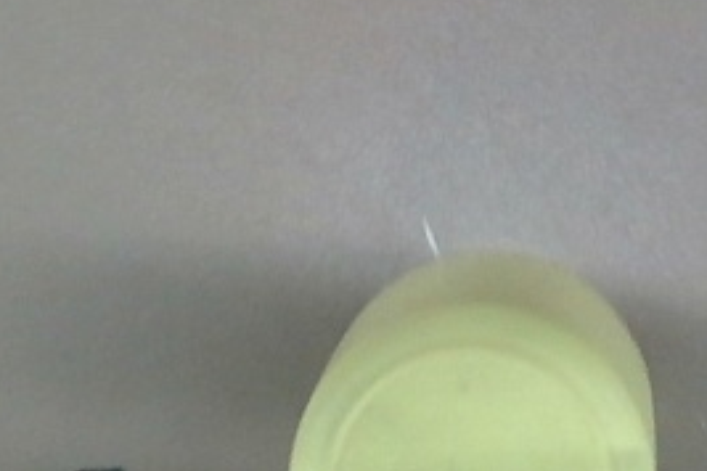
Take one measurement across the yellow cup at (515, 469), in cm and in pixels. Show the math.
Actual size ≈ 5.5 cm
Endpoints: (289, 469), (655, 469)
Apparent size = 655 - 289 = 366 px
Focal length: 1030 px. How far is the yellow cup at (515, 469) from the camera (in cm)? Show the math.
Distance from the camera = focal length · actual size / apparent size = 1030 · 5.5 / 366 = 15.5 cm
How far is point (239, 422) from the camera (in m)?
0.236
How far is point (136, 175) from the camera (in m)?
0.244
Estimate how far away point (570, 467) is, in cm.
14.9
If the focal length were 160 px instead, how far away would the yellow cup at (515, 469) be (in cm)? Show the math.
Distance from the camera = focal length · actual size / apparent size = 160 · 5.5 / 366 = 2.4 cm
